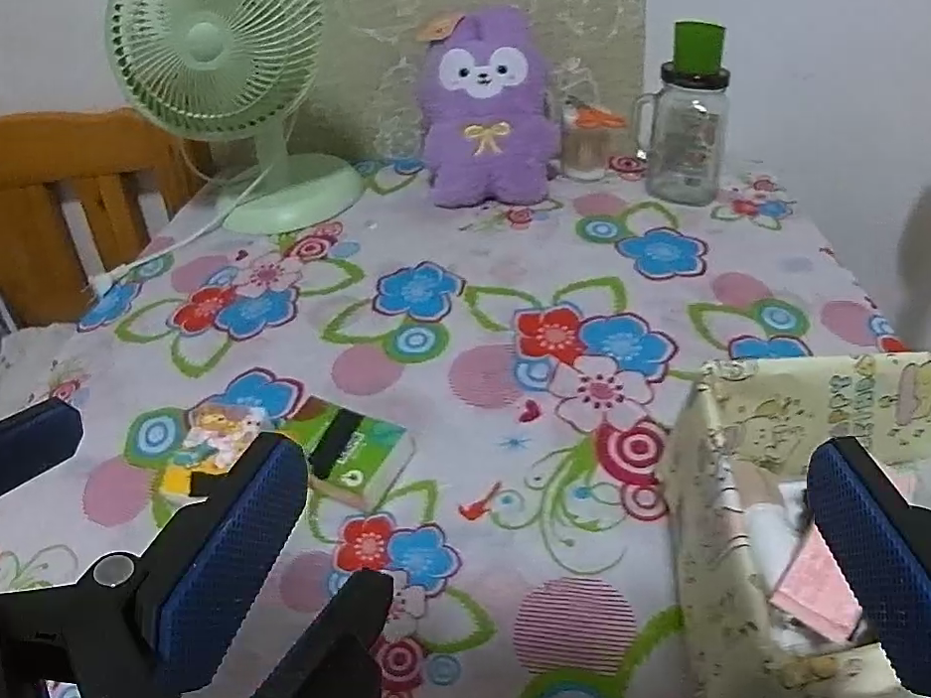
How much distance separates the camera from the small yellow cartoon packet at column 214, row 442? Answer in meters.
0.319 m.
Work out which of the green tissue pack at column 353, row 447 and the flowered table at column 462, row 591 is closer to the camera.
The flowered table is nearer.
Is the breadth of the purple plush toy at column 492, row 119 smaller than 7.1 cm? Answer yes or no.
No.
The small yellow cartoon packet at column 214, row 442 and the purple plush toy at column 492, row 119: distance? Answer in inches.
Close to 16.1 in.
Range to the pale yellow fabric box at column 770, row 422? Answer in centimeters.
Approximately 29.1 cm.
